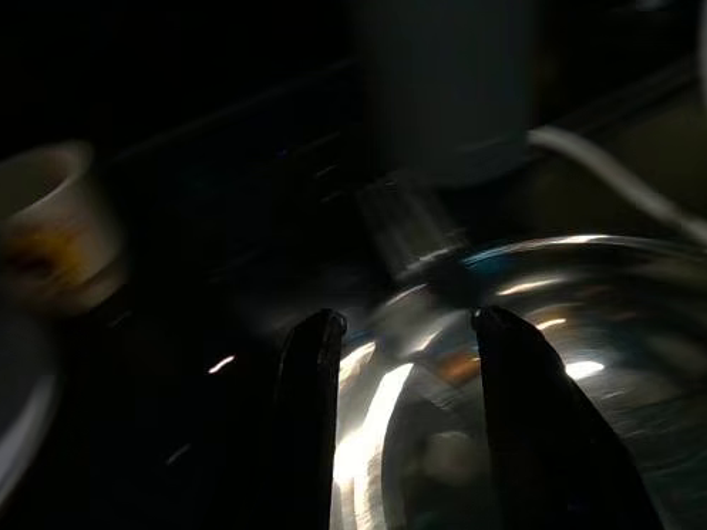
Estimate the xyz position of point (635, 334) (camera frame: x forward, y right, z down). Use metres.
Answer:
(0.205, 0.101, 0.025)

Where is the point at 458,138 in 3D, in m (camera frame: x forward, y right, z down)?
(0.358, 0.065, -0.079)

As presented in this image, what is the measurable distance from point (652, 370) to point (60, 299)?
0.317 metres

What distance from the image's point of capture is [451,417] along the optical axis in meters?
0.204

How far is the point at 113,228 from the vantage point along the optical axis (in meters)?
0.366

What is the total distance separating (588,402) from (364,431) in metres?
0.129

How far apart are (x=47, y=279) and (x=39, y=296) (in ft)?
0.043

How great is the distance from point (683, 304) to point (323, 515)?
17.6cm

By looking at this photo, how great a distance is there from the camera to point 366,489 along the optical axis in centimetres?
18.9

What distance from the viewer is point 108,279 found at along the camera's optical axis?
366 mm

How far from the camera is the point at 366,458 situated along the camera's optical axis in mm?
195

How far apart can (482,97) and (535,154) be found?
0.079m

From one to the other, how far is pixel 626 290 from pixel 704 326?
2.8 cm

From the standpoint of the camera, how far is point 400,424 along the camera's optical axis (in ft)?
0.663

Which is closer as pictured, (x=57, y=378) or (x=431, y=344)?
(x=431, y=344)

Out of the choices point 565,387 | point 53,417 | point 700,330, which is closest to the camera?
point 565,387

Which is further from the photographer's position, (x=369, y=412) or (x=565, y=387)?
(x=369, y=412)

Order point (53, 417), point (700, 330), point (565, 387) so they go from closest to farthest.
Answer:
point (565, 387)
point (700, 330)
point (53, 417)

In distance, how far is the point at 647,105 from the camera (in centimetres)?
45.1

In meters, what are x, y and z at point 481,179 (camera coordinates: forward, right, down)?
(0.379, 0.084, -0.056)

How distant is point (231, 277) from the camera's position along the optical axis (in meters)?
0.379

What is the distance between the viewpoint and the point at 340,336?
104 millimetres

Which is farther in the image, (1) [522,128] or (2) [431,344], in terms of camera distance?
(1) [522,128]
